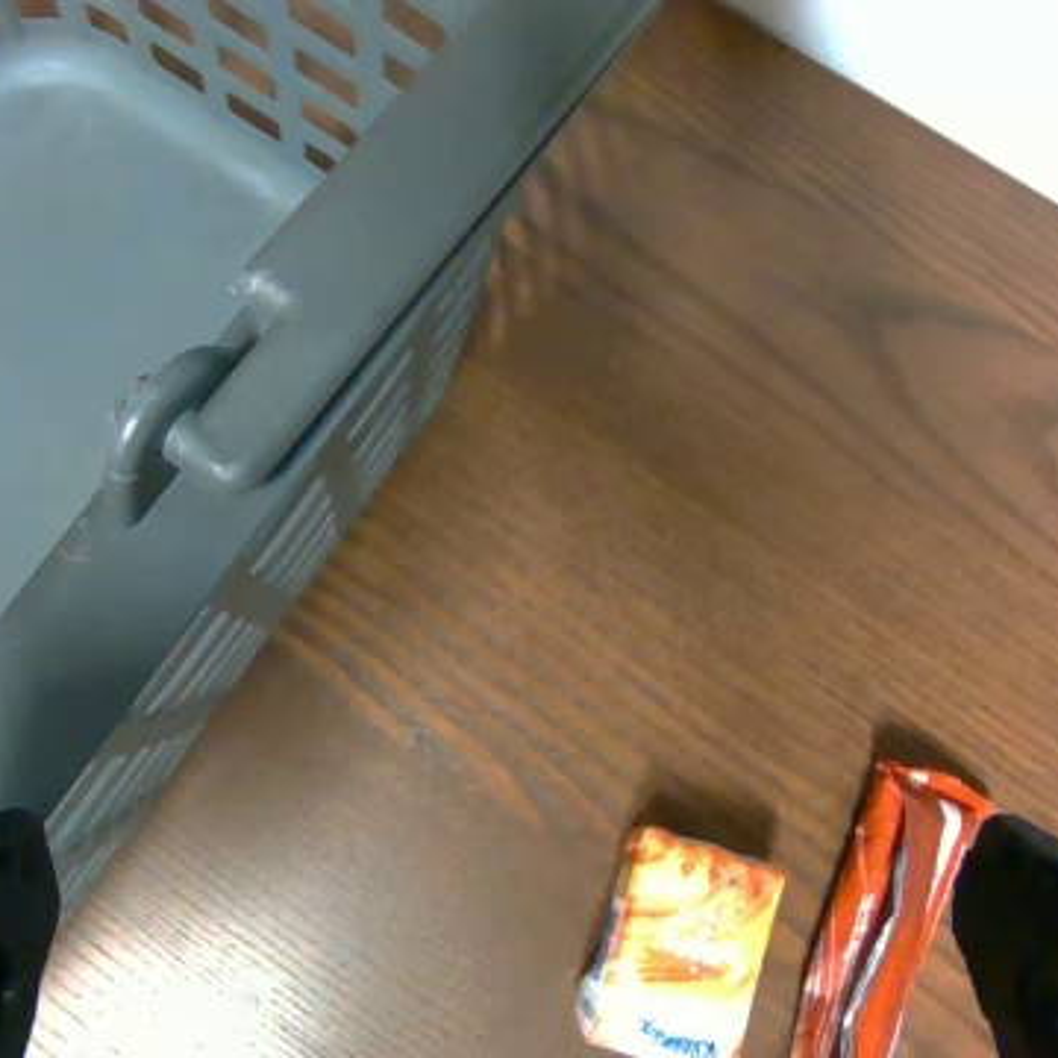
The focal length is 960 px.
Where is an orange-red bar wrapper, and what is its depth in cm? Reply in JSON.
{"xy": [924, 812], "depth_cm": 35.0}
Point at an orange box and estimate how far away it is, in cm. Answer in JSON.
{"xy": [671, 983], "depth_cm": 32.2}
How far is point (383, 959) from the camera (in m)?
0.35
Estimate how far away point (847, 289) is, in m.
0.41
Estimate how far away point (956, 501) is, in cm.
39.6
